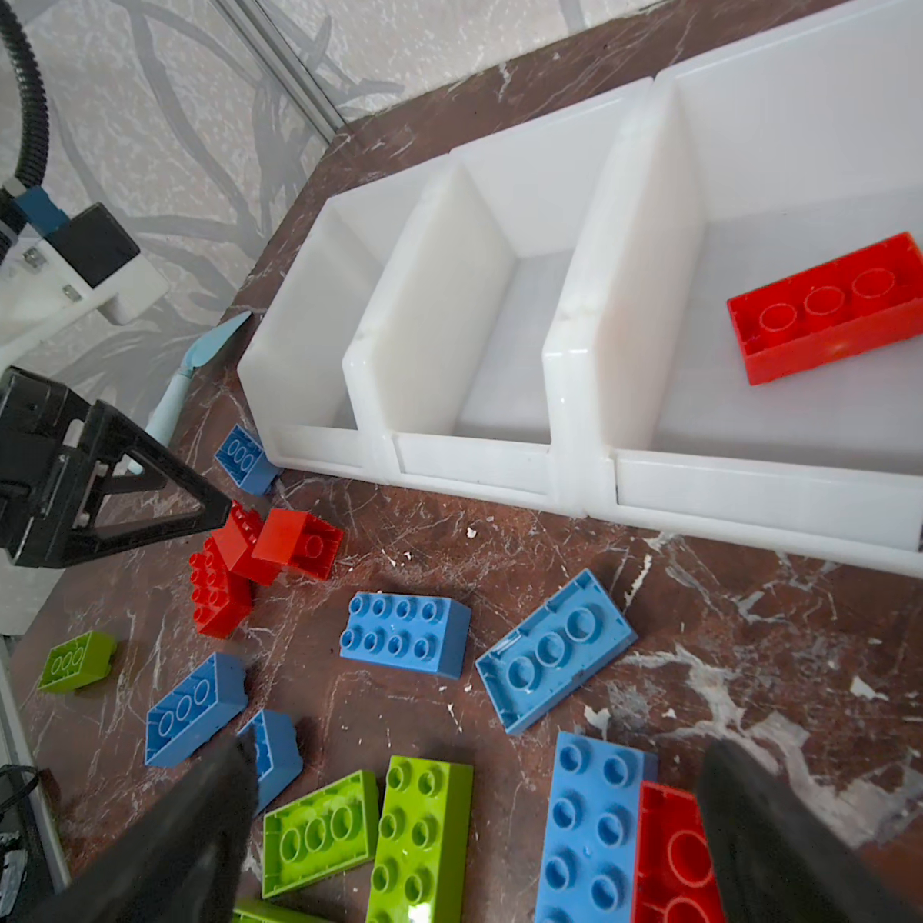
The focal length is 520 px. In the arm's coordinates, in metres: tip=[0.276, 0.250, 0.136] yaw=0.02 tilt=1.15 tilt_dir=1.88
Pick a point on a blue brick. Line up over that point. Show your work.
Blue brick: pixel (574, 632)
Spot straight below the gripper: (639, 796)
Gap right in the picture ~ -0.020 m
Gap up in the picture ~ 0.057 m
Picture right, in the arm's axes = (cos(yaw), sin(yaw)) = (cos(0.02), sin(0.02)) = (1.000, 0.020)
Picture up, in the arm's axes = (-sin(yaw), cos(yaw)) = (-0.020, 1.000)
Move = gap right * picture right + gap up * picture up = -0.020 * (1.000, 0.020) + 0.057 * (-0.020, 1.000) = (-0.021, 0.057) m
New position = tip + move = (0.276, 0.250) + (-0.021, 0.057) = (0.255, 0.307) m
Length of the move = sqrt((-0.021)**2 + 0.057**2) = 0.061 m
Lined up already (within 0.02 m)? 0.061 >= 0.02, so no
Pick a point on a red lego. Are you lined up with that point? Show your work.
Red lego: pixel (861, 302)
Spot straight below the gripper: (639, 796)
Gap right in the picture ~ 0.116 m
Gap up in the picture ~ 0.147 m
Picture right, in the arm's axes = (cos(yaw), sin(yaw)) = (cos(0.02), sin(0.02)) = (1.000, 0.020)
Picture up, in the arm's axes = (-sin(yaw), cos(yaw)) = (-0.020, 1.000)
Move = gap right * picture right + gap up * picture up = 0.116 * (1.000, 0.020) + 0.147 * (-0.020, 1.000) = (0.113, 0.149) m
New position = tip + move = (0.276, 0.250) + (0.113, 0.149) = (0.389, 0.399) m
Length of the move = sqrt(0.113**2 + 0.149**2) = 0.187 m
Lined up (within 0.02 m)? 0.187 >= 0.02, so no
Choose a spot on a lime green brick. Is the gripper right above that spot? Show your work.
Lime green brick: pixel (317, 831)
Spot straight below the gripper: (639, 796)
Gap right in the picture ~ -0.157 m
Gap up in the picture ~ -0.005 m
Picture right, in the arm's axes = (cos(yaw), sin(yaw)) = (cos(0.02), sin(0.02)) = (1.000, 0.020)
Picture up, in the arm's axes = (-sin(yaw), cos(yaw)) = (-0.020, 1.000)
Move = gap right * picture right + gap up * picture up = -0.157 * (1.000, 0.020) + (-0.005) * (-0.020, 1.000) = (-0.157, -0.008) m
New position = tip + move = (0.276, 0.250) + (-0.157, -0.008) = (0.119, 0.242) m
Length of the move = sqrt((-0.157)**2 + (-0.008)**2) = 0.157 m
Lined up (within 0.02 m)? 0.157 >= 0.02, so no
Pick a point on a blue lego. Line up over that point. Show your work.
Blue lego: pixel (204, 703)
Spot straight below the gripper: (639, 796)
Gap right in the picture ~ -0.246 m
Gap up in the picture ~ 0.056 m
Picture right, in the arm's axes = (cos(yaw), sin(yaw)) = (cos(0.02), sin(0.02)) = (1.000, 0.020)
Picture up, in the arm's axes = (-sin(yaw), cos(yaw)) = (-0.020, 1.000)
Move = gap right * picture right + gap up * picture up = -0.246 * (1.000, 0.020) + 0.056 * (-0.020, 1.000) = (-0.247, 0.051) m
New position = tip + move = (0.276, 0.250) + (-0.247, 0.051) = (0.029, 0.301) m
Length of the move = sqrt((-0.247)**2 + 0.051**2) = 0.252 m
Lined up already (within 0.02 m)? 0.252 >= 0.02, so no
